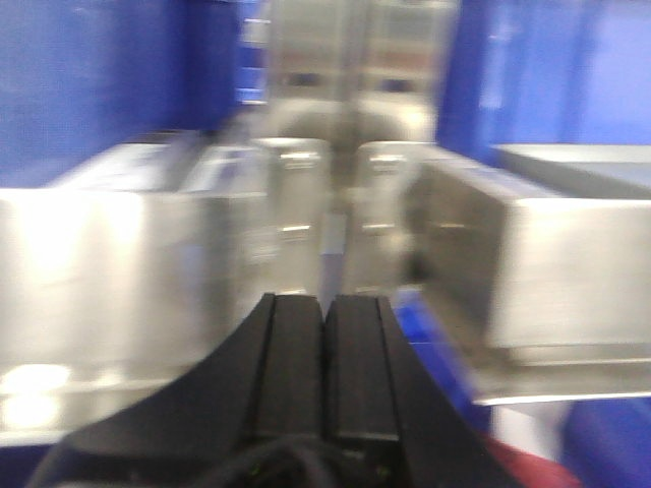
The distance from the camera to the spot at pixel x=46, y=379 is 21.4 centimetres.
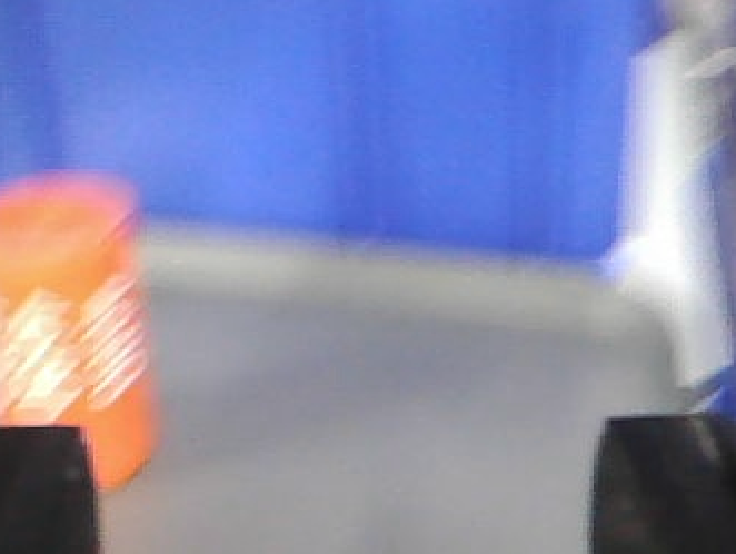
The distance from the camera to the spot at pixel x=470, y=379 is 35.3 centimetres.
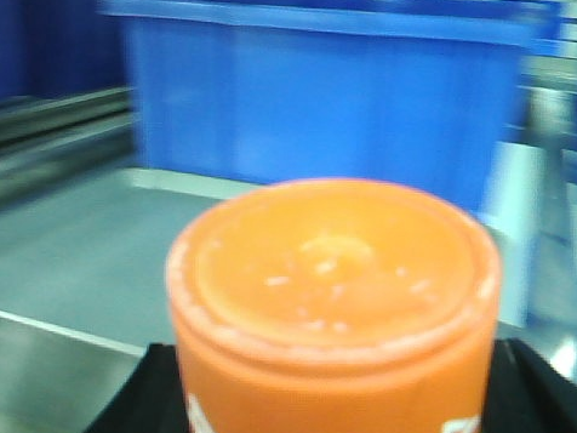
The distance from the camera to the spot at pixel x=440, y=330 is 7.0 centimetres.
